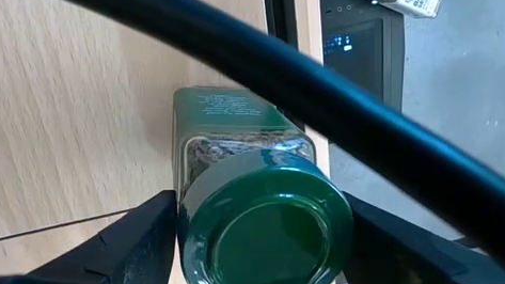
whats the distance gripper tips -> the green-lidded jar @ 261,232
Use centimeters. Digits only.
2.6
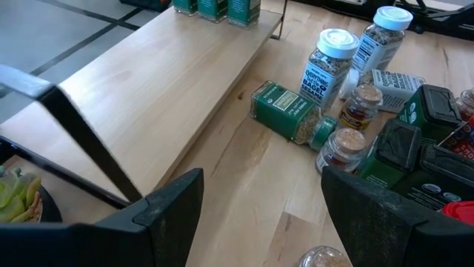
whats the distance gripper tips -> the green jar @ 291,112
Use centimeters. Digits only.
19.2
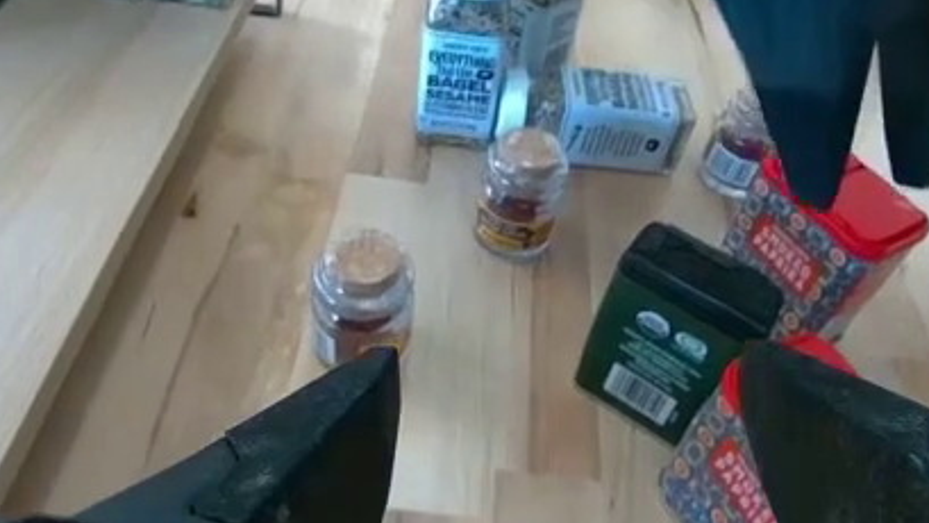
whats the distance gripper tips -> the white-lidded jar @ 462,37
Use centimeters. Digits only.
29.1
